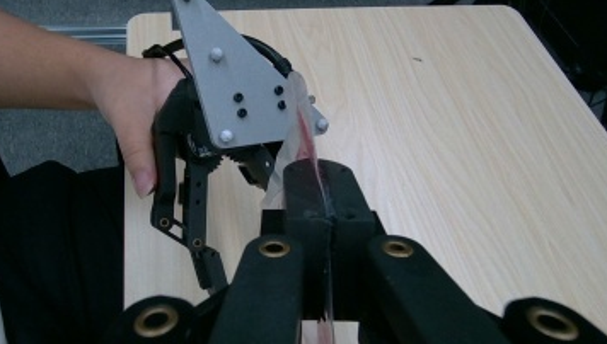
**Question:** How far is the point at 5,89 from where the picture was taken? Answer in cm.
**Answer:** 25.4

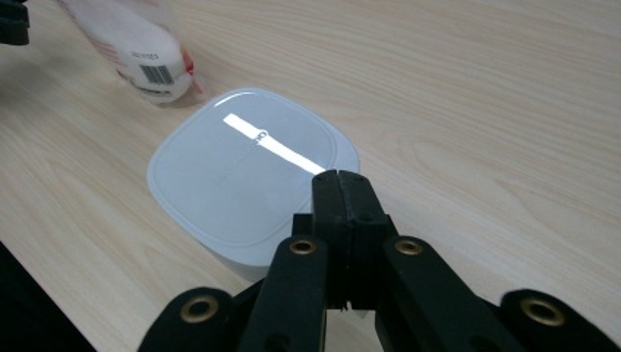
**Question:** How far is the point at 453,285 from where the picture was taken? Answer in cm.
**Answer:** 6.0

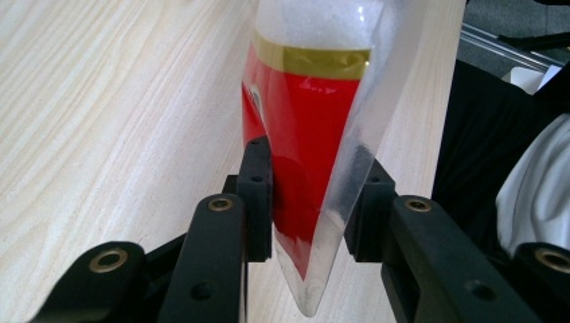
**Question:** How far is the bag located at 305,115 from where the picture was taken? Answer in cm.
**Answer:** 6.9

